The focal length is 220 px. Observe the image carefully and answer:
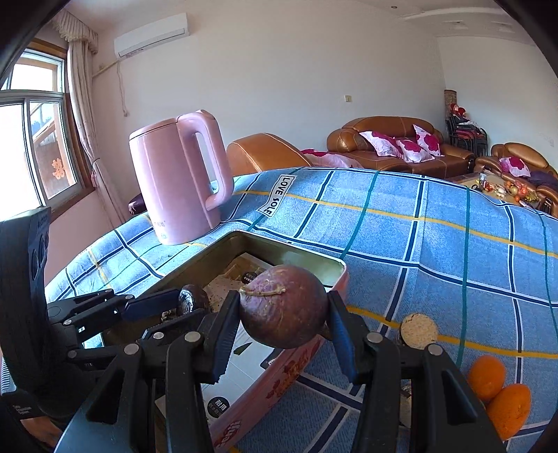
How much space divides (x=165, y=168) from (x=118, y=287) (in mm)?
205

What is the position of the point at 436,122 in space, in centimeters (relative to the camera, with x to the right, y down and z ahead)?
(267.5, -203.0, 256.3)

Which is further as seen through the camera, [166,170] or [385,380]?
[166,170]

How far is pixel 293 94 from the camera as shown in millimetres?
1952

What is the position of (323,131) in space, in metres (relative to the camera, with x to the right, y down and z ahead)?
(0.497, -1.273, 2.259)

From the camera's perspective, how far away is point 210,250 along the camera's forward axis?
0.23m

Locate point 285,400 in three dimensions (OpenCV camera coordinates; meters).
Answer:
(0.003, 0.117, 0.125)

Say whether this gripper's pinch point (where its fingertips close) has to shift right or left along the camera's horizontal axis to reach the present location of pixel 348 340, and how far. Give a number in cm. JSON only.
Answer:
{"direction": "right", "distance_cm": 2.6}

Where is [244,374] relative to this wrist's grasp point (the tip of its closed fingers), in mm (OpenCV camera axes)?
(-31, 71, 16)

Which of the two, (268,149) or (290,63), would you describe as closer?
(268,149)

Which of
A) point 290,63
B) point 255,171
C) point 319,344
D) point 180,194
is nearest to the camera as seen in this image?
point 319,344

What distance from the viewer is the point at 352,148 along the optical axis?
2.03 metres

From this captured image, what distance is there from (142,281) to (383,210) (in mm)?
368

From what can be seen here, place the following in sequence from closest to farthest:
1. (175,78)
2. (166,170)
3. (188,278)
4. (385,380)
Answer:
(385,380), (188,278), (166,170), (175,78)

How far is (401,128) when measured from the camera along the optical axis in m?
2.19

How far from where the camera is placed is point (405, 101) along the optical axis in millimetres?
2305

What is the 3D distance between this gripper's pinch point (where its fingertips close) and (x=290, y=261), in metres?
0.10

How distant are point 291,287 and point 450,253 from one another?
0.22 metres

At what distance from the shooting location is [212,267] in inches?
9.61

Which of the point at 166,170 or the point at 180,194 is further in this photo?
the point at 180,194

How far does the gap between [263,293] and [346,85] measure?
2.85 meters

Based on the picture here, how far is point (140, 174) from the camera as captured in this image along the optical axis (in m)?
0.31

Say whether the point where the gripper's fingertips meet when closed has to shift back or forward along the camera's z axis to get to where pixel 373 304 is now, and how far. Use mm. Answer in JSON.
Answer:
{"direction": "forward", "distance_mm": 56}

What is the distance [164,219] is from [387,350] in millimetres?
368

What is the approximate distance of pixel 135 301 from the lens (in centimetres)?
13.6

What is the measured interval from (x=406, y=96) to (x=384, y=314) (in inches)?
139.97

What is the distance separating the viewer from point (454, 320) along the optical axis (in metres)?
0.14
